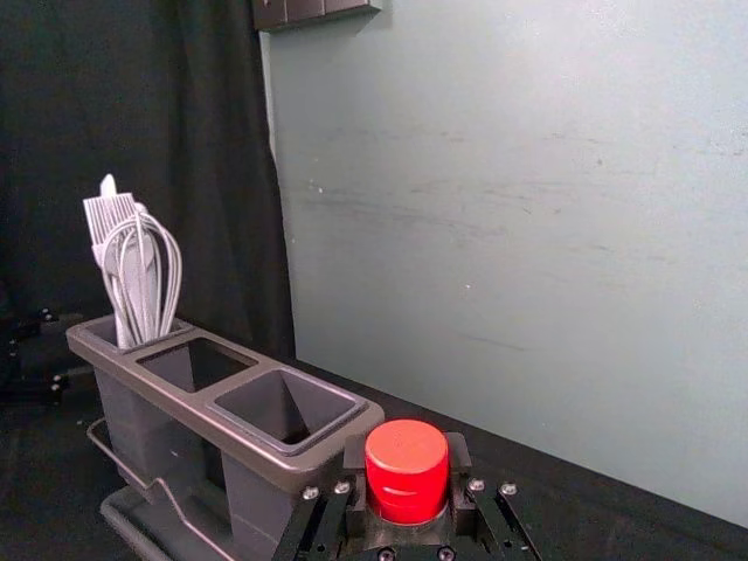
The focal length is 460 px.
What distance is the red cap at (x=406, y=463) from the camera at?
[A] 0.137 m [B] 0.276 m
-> [A] 0.137 m
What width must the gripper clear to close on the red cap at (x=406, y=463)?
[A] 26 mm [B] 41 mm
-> [A] 26 mm
